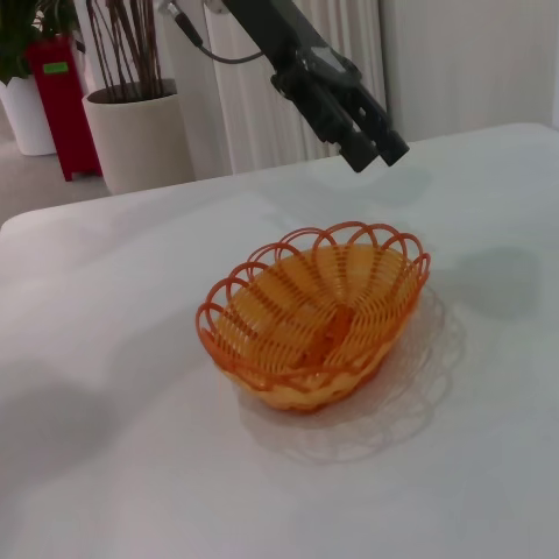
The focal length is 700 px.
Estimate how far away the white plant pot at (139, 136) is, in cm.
208.4
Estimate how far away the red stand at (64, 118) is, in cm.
251.0
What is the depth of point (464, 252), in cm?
56.5
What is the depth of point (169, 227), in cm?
65.9
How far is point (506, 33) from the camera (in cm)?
133.5
